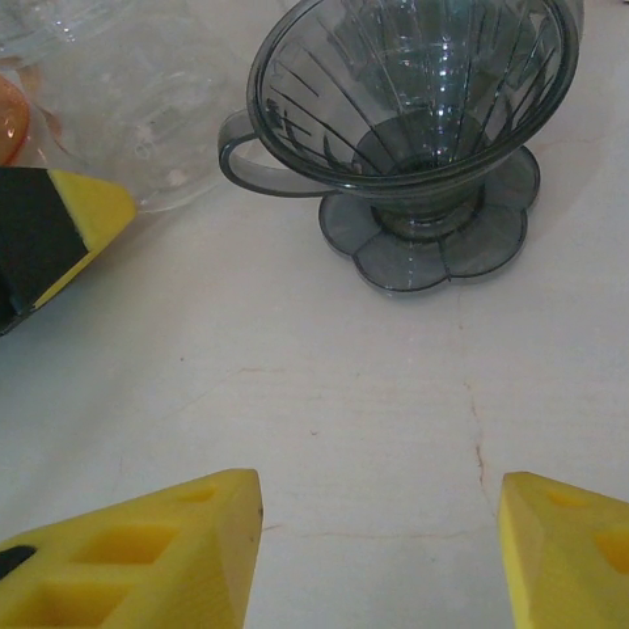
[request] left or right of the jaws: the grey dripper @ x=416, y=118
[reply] I'm going with right.
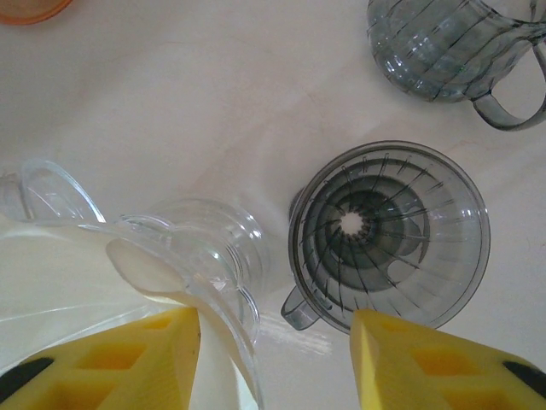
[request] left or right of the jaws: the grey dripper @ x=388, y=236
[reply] I'm going with right.
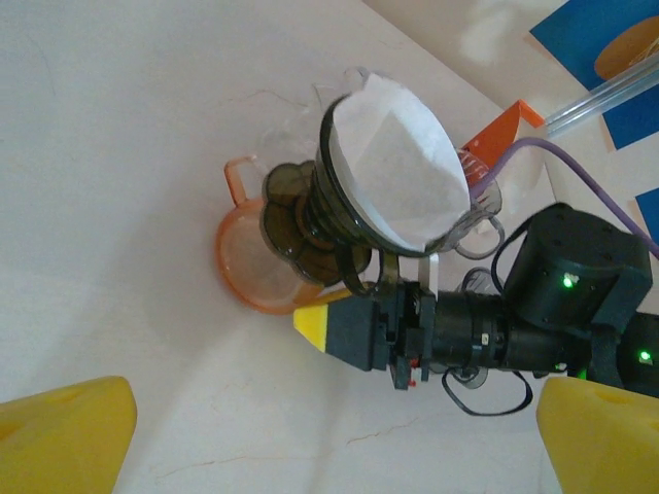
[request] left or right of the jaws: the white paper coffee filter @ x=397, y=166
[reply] I'm going with right.
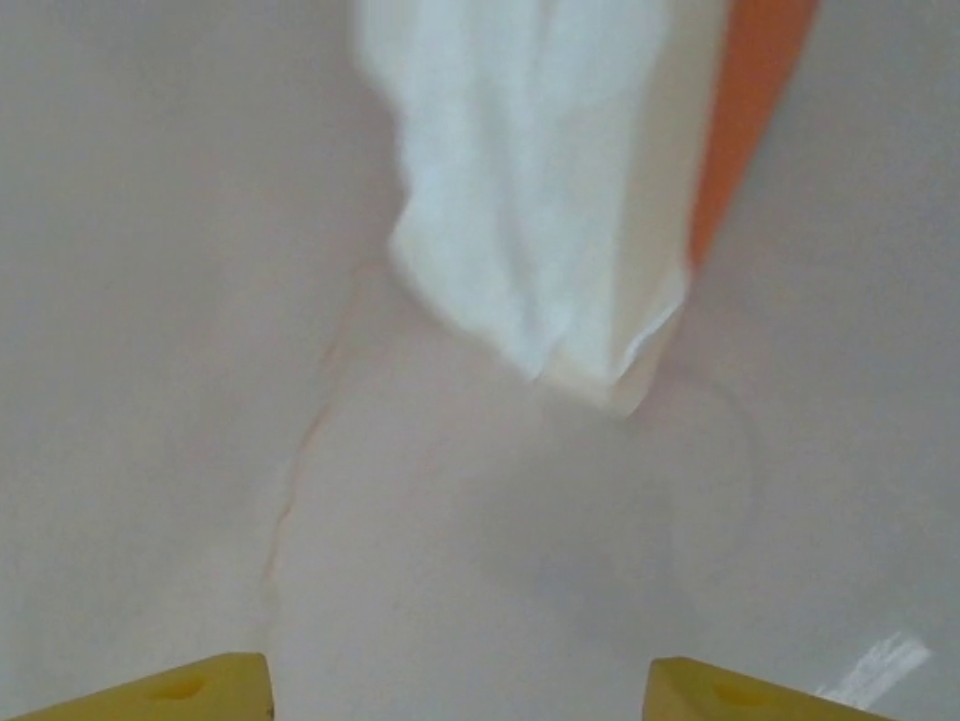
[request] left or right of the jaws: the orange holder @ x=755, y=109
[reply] I'm going with right.
